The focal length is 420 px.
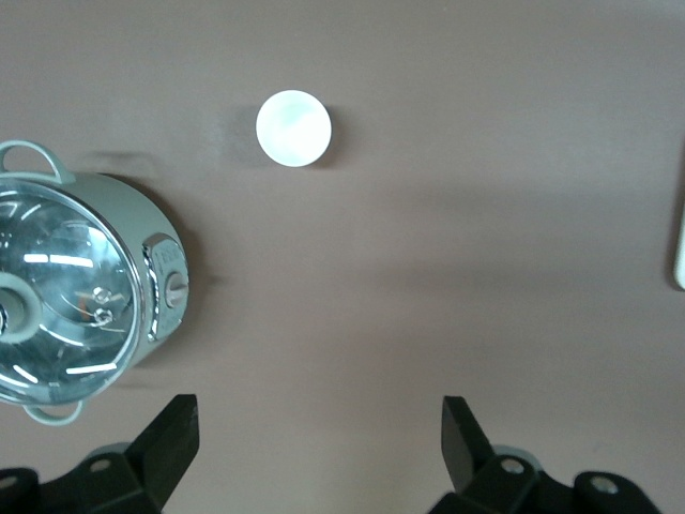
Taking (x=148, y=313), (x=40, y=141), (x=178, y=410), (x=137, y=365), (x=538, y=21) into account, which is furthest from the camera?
(x=137, y=365)

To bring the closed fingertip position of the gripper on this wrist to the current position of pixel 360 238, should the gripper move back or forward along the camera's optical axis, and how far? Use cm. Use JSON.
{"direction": "forward", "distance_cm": 37.4}

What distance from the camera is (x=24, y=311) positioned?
1.254 ft

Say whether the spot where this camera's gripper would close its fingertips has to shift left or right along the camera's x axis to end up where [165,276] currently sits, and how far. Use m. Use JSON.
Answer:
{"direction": "left", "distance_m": 0.188}

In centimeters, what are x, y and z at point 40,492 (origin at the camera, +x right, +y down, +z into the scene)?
(-7.5, 5.7, 10.1)

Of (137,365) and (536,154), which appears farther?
(137,365)

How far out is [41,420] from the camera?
46.7 centimetres

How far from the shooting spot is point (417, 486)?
0.617 m

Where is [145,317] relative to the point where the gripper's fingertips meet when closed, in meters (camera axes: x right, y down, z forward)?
(-0.200, -0.004, 0.268)

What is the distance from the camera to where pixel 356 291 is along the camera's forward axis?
55.4 centimetres

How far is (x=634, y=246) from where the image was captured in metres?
0.535

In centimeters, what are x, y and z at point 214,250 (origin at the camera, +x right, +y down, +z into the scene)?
(-17.2, -1.5, 54.5)

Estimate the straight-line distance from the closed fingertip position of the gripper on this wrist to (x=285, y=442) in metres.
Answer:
0.491

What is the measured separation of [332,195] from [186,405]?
40.9cm

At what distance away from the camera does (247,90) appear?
1.645 ft

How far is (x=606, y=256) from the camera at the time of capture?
538mm

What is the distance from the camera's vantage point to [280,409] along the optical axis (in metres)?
0.593

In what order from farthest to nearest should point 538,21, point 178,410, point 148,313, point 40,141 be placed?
point 40,141 > point 538,21 > point 148,313 > point 178,410

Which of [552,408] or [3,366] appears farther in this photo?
[552,408]

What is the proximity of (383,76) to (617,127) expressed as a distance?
29.3cm

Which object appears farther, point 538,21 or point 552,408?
point 552,408

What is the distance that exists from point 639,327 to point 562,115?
305 millimetres

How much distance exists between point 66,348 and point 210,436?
231 mm

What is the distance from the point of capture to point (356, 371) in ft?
1.896

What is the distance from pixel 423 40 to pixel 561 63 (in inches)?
6.59

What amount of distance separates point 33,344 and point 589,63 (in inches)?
29.11

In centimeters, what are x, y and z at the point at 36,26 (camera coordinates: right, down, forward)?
(-36.5, -27.8, 48.8)
